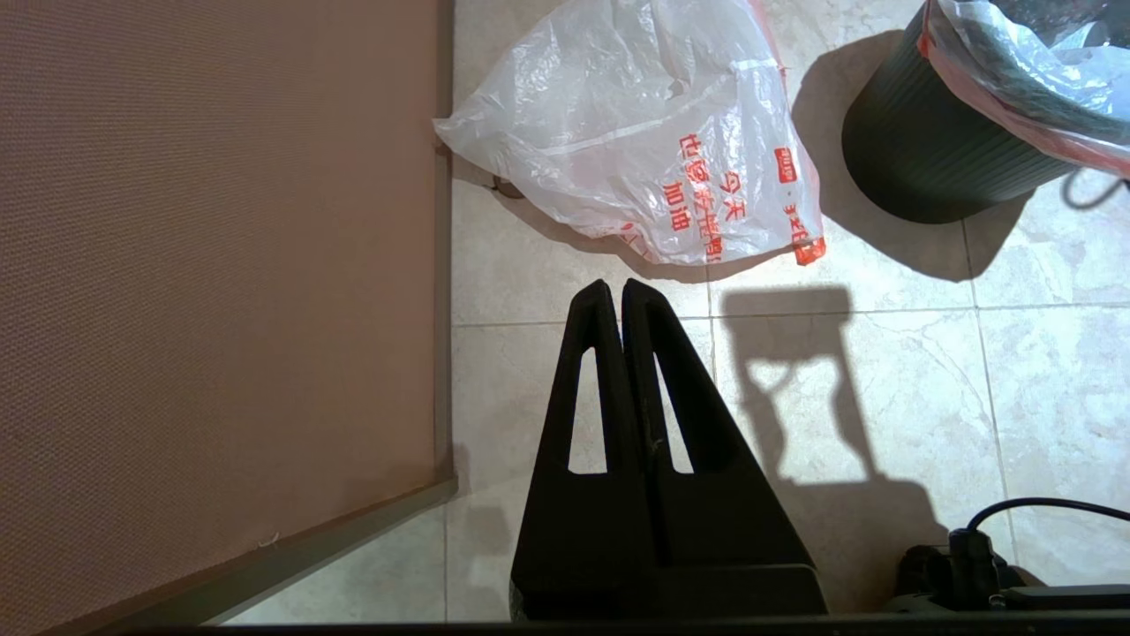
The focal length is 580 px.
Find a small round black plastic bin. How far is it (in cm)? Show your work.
Location: (927, 163)
Opposite edges: (869, 79), (993, 205)
Size in pixels = sqrt((993 - 869)^2 + (205 - 79)^2) = 177 px
Physical size ≈ 18.4 cm
Depth = focal length * physical size / size in pixels = 580 * 18.4 / 177 = 60.3 cm
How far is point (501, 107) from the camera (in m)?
0.65
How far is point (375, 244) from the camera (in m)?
0.49
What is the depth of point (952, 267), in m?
0.67
